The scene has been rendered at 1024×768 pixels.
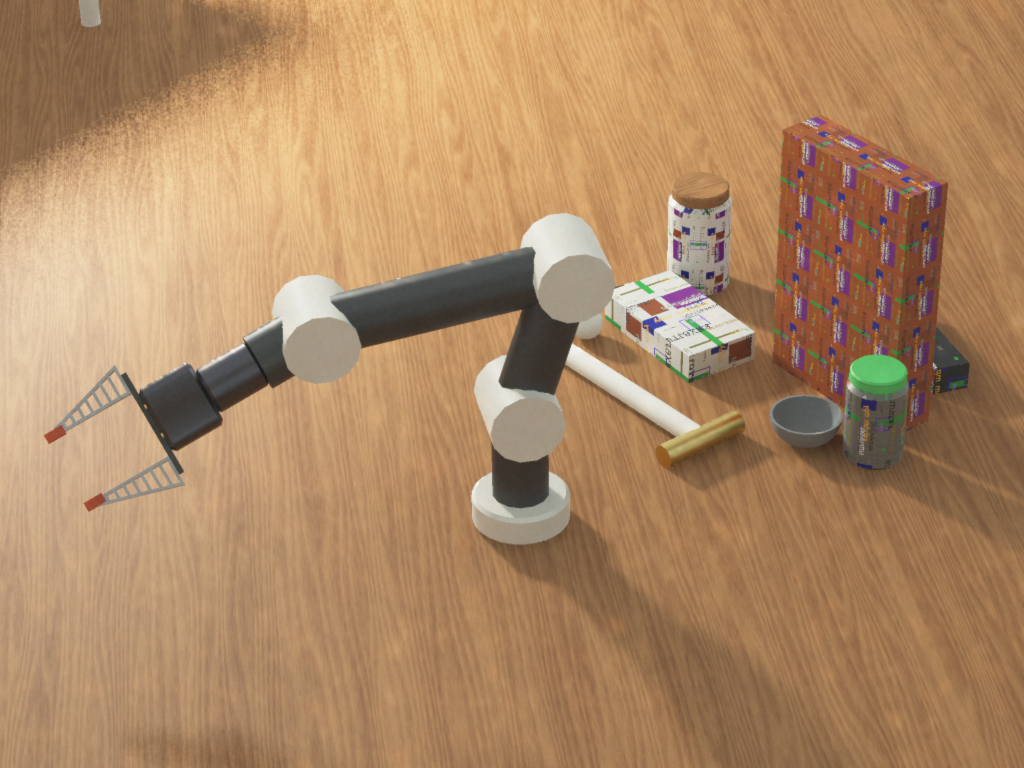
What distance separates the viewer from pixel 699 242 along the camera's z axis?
10.710ft

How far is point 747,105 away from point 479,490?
1.032 m

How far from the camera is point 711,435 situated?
3.021m

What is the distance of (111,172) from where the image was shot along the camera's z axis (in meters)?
3.604

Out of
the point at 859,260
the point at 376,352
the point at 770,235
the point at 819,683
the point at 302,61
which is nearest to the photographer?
the point at 819,683

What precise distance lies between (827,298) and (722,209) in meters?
0.247

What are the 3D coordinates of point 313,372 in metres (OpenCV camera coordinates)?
(-0.204, -0.012, 2.793)

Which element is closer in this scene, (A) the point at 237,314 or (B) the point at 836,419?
(B) the point at 836,419

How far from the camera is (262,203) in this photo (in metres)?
3.527

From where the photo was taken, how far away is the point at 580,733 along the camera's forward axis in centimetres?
262.8

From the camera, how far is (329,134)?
3.687 meters

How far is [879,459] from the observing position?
9.785ft

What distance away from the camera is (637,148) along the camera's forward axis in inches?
143.36

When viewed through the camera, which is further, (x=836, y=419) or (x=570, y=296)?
(x=836, y=419)

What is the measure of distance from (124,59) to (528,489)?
1300 mm

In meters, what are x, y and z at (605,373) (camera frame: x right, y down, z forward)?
(0.107, -0.012, 3.126)

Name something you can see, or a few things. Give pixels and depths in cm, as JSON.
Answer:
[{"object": "box", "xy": [856, 261], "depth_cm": 299.2}]

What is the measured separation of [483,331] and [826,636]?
691 mm
